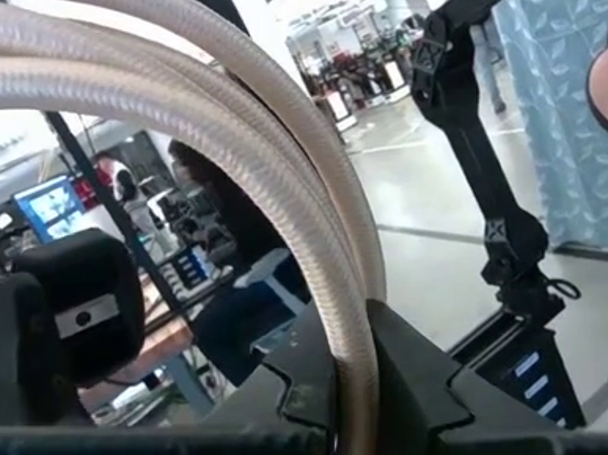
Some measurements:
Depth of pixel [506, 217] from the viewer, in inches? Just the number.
28.2
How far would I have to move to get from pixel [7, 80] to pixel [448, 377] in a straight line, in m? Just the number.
0.072
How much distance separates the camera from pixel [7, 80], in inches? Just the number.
2.7
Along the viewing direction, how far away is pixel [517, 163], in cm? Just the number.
359.2
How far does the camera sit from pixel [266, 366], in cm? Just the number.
7.5
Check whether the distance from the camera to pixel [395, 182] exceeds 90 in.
Yes.
